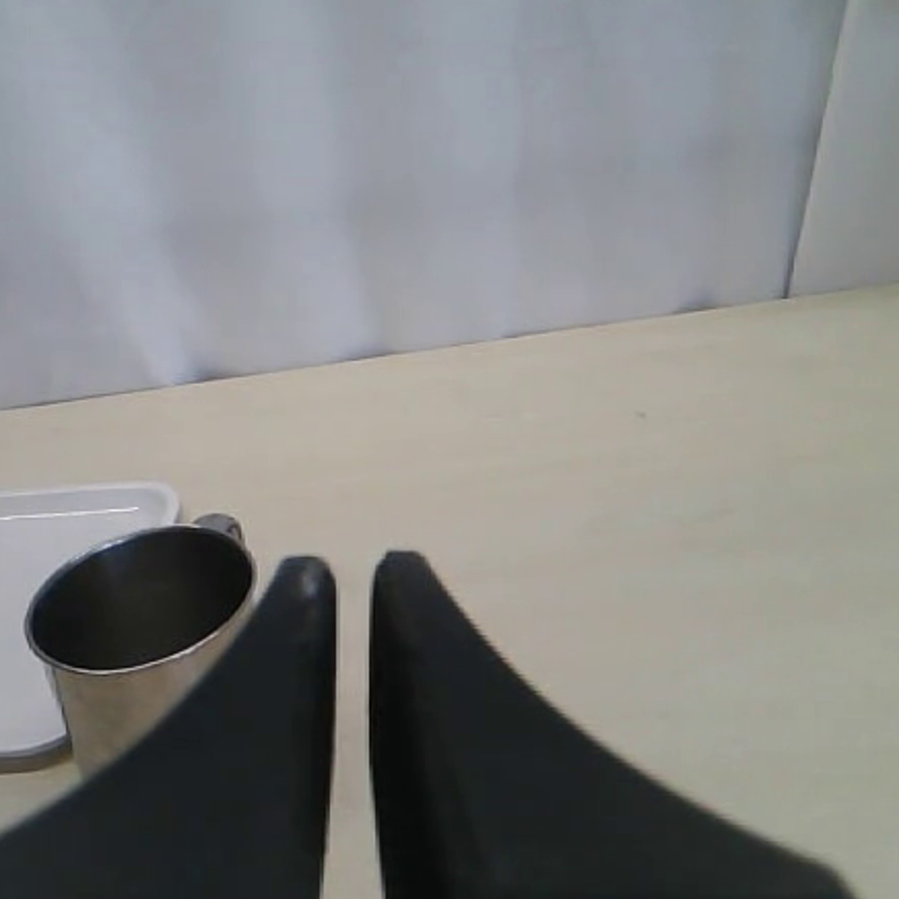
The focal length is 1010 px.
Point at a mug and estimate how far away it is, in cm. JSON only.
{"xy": [139, 613], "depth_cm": 40.9}
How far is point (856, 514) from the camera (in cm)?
48.4
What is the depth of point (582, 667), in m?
0.416
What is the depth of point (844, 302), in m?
0.703
